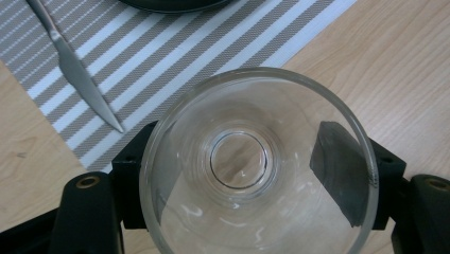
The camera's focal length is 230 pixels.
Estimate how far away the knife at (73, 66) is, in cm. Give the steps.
True size ≈ 2.2 cm
Endpoints: (62, 74), (81, 62)
Size in pixels = √((81 − 62)² + (74 − 62)²) = 22 px
Depth = focal length × true size / size in pixels = 230 × 2.2 / 22 = 23.0 cm
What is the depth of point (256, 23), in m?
0.221
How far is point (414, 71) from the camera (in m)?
0.208
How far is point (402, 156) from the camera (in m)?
0.201
